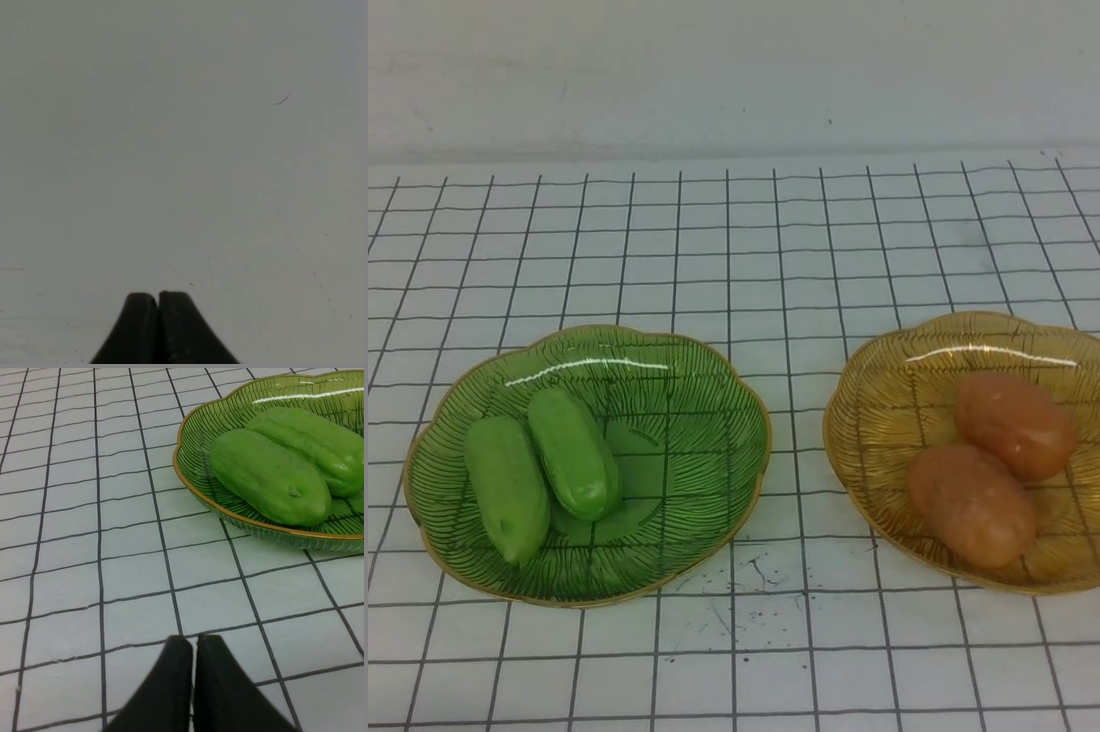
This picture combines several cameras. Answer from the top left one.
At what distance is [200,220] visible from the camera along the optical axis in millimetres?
826

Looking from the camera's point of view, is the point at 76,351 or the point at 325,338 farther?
the point at 76,351

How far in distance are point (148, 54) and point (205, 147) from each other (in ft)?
0.53

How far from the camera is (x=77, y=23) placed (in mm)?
820

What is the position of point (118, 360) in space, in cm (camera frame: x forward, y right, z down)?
(8.5, -1.0, 2.9)

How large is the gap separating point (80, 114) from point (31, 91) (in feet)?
0.31

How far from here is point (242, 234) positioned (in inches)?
31.83

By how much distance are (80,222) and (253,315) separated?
318 millimetres

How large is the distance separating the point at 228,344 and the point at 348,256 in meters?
0.24

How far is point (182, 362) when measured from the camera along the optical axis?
0.09m

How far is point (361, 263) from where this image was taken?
0.76m

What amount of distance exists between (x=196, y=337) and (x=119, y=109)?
75.6cm

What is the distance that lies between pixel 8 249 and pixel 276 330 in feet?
1.60

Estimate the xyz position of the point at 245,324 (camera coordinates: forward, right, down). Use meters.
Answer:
(0.833, 0.098, 0.220)

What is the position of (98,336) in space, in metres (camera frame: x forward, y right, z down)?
(0.946, -0.150, 0.275)

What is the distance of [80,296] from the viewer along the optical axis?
933 mm

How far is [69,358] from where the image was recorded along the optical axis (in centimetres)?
98.5

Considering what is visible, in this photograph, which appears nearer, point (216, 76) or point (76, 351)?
point (216, 76)

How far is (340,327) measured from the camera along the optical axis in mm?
786

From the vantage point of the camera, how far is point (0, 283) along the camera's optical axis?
983 mm
